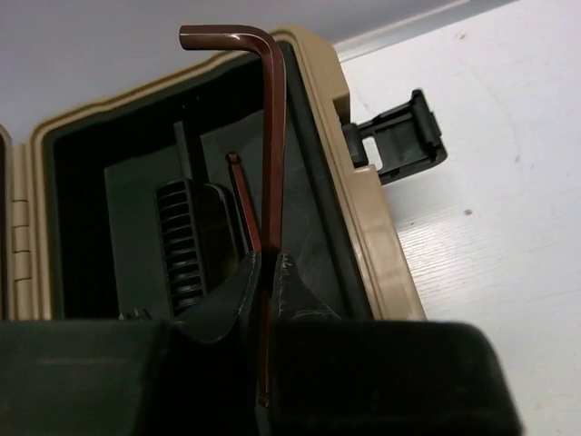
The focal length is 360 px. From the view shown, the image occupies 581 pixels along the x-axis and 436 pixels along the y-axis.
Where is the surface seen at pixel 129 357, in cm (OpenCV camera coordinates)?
(-1.4, 1.3, 3.3)

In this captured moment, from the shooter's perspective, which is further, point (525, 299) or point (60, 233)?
point (525, 299)

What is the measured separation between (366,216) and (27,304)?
0.755 feet

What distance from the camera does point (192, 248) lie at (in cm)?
22.0

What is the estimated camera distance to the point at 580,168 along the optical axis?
344mm

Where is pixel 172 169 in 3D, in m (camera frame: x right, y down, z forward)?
(-0.092, -0.043, 0.292)

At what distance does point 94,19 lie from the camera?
346mm

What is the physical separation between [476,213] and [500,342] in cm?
12.4

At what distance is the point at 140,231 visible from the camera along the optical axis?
28.5 centimetres

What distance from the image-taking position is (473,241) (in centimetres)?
35.1

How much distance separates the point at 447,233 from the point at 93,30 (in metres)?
0.41

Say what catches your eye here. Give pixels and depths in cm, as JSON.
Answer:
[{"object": "open tan plastic case", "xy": [363, 209], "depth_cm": 20.5}, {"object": "thin reddish-brown L-shaped hex key", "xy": [273, 163], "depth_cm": 13.9}]

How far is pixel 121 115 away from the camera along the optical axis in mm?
263

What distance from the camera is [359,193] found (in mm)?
208

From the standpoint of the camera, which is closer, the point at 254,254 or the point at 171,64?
the point at 254,254

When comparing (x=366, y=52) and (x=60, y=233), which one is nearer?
(x=60, y=233)

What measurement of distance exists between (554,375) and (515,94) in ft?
0.91

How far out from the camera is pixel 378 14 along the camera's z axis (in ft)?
1.39
